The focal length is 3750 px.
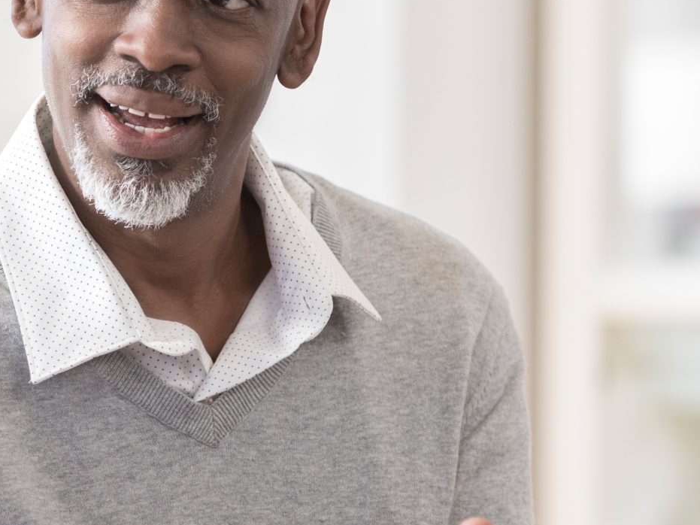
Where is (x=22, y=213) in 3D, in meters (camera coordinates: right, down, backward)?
(-0.25, -0.04, -2.91)

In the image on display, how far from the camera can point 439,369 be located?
307cm

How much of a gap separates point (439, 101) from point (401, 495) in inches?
94.3

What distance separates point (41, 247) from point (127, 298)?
0.08m

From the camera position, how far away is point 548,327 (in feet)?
18.7

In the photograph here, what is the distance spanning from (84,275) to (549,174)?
9.60ft

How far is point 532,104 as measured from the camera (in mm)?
5769

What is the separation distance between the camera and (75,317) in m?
2.77

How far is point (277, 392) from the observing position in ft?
9.60

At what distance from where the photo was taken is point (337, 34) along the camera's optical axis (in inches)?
207

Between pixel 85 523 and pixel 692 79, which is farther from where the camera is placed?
pixel 692 79

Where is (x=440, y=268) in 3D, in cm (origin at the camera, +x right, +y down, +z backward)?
(8, 1, -322)

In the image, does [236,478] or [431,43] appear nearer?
[236,478]

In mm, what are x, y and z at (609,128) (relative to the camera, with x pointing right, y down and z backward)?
(393, -202, -5719)

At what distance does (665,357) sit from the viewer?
5737 mm

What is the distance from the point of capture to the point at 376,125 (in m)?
5.20

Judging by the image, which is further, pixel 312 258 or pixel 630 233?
pixel 630 233

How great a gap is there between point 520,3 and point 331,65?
1.71ft

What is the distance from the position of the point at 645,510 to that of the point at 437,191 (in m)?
0.77

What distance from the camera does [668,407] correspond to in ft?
18.9

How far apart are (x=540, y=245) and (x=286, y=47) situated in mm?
2569
